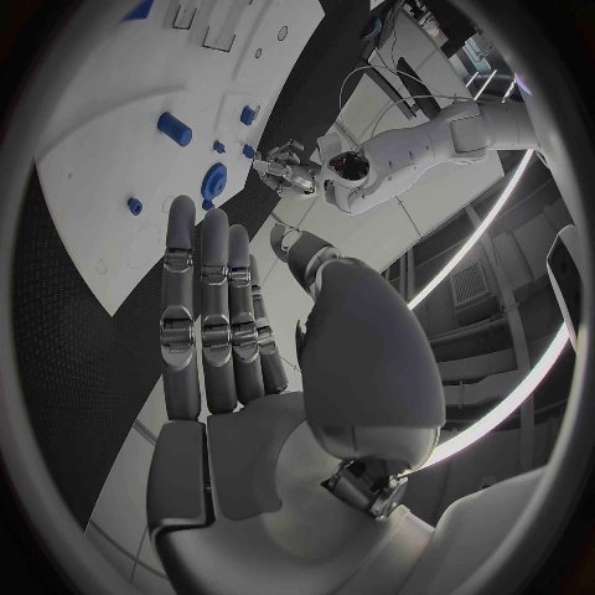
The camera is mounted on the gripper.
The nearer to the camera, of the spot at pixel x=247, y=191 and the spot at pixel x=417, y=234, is the spot at pixel x=247, y=191.
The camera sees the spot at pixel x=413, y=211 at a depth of 124 centimetres.
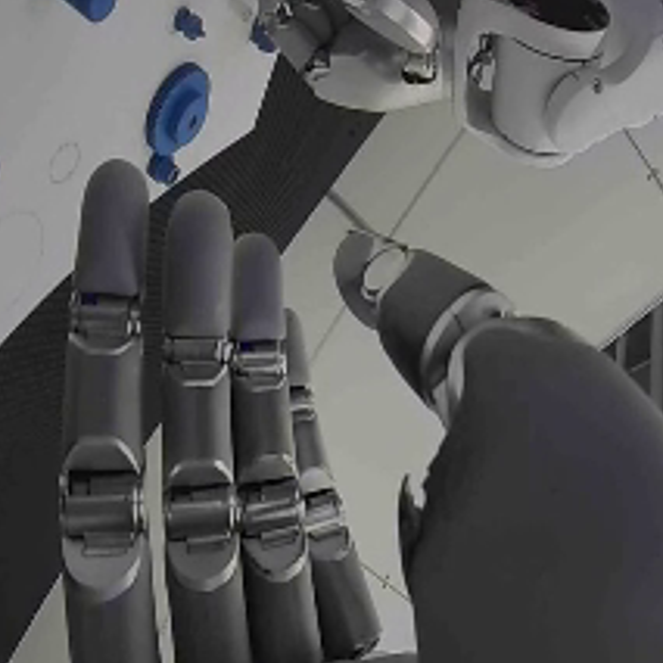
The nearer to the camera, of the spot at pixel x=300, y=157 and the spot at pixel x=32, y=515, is the spot at pixel x=32, y=515.
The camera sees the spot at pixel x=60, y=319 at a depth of 33 centimetres.
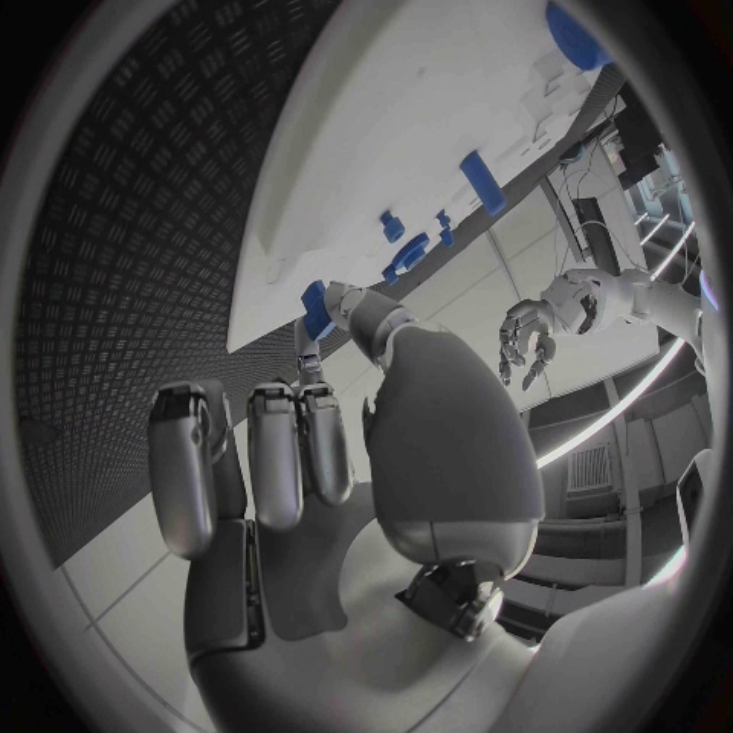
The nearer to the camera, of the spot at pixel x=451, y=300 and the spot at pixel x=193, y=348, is the spot at pixel x=193, y=348.
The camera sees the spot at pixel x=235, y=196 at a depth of 6 centimetres.
